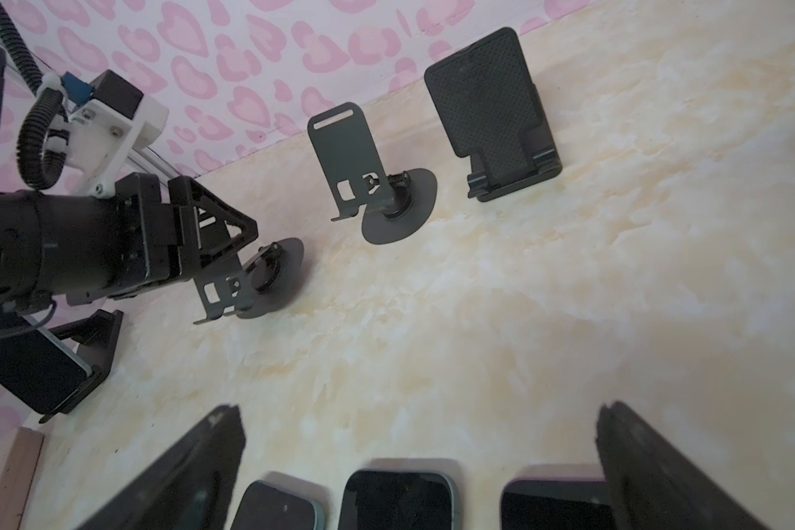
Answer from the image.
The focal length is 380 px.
Is the black textured phone stand at <481, 87> wider than what fits between fingers that open to 10 cm?
no
Look at the glossy black-screened phone at <552, 511>: is the dark round-based stand at <391, 224> to its left or its right in the photo?
left
Down or up in the picture: which way must the black textured phone stand at <481, 87> go to end up at the glossy black-screened phone at <552, 511>?
down
The glossy black-screened phone at <552, 511> is fixed in place. Closer to the camera or farther from it: which way does the dark round-based stand at <391, 224> have to go to reach it?
closer
How must the black textured phone stand at <481, 87> translate in the camera frame (left/right, up/down, forward/back) to arrive where the dark round-based stand at <391, 224> is? Measure in cm. Count right and up and forward as positive.
(-6.8, -9.4, 8.3)
